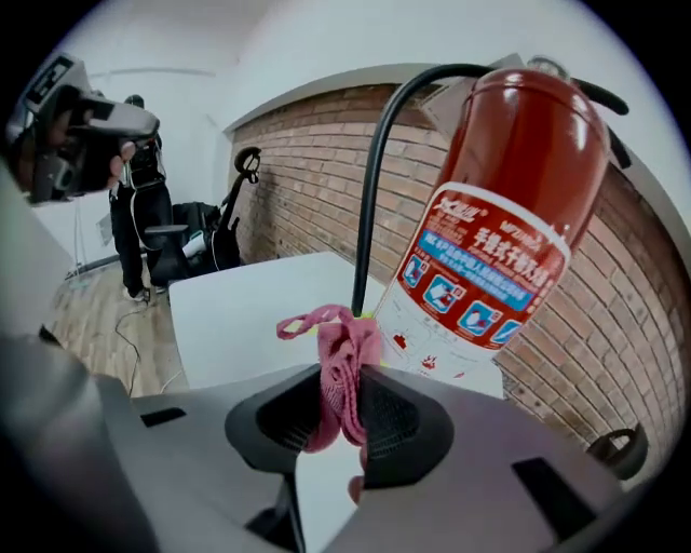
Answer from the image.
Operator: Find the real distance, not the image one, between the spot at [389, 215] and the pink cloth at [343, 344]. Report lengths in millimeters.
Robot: 528 millimeters
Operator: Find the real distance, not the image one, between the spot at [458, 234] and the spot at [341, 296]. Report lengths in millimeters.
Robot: 404 millimeters
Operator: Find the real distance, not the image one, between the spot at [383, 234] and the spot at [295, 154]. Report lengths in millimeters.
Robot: 682 millimeters
